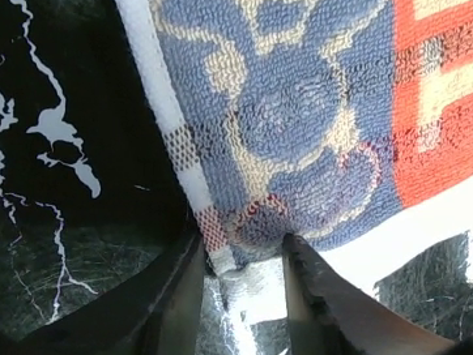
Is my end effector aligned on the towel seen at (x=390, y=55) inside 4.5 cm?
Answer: No
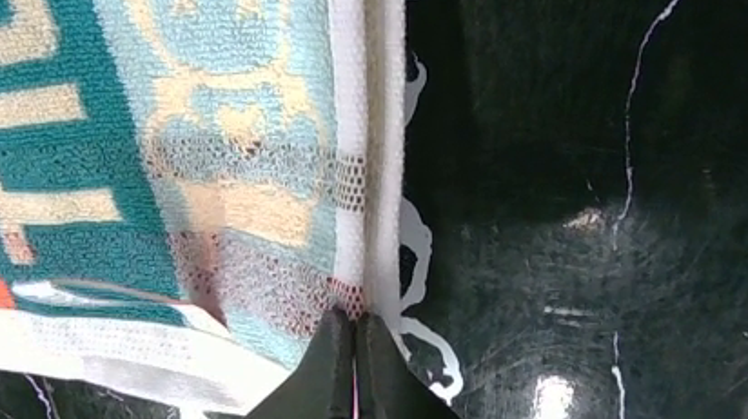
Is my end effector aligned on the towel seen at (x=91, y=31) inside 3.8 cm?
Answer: No
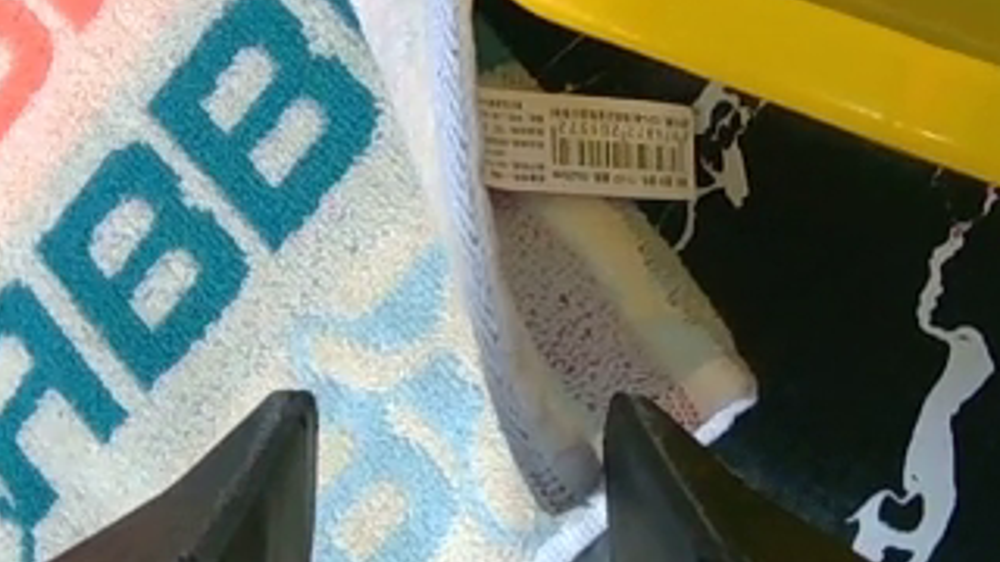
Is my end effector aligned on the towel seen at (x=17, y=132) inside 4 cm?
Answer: No
